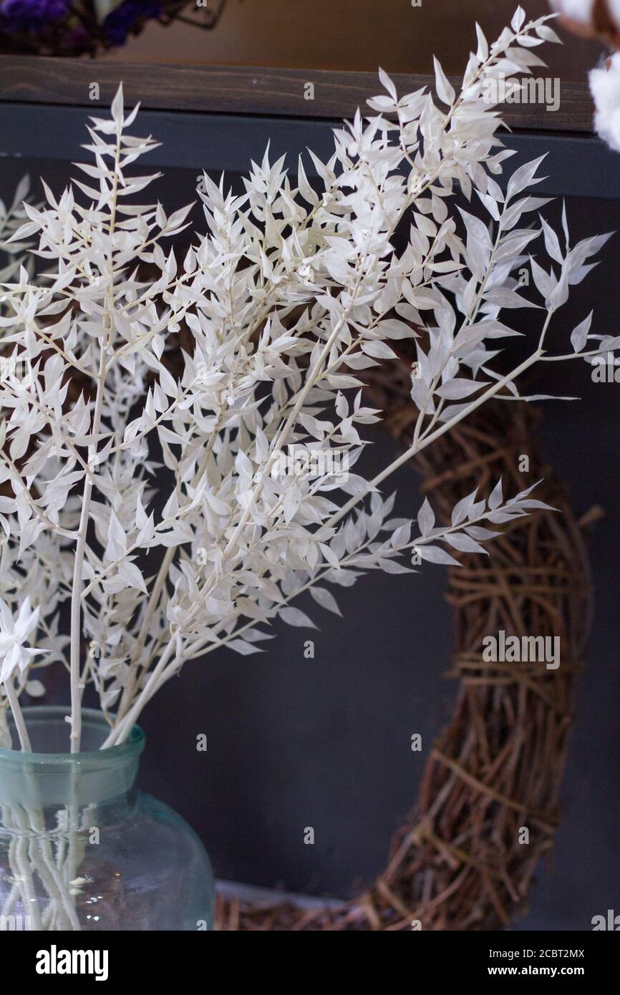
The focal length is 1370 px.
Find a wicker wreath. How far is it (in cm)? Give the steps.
Position in the image: (490, 699)
Edges: (439, 929), (530, 408)
Apparent span = sqrt((530 - 439)^2 + (929 - 408)^2) = 529 px
True span: about 34.0 cm
Distance from the camera = focal length * true span / apparent span = 1370 * 34.0 / 529 = 88.1 cm
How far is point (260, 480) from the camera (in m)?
0.666
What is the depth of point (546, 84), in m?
0.749
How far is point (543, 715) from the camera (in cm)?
87.6
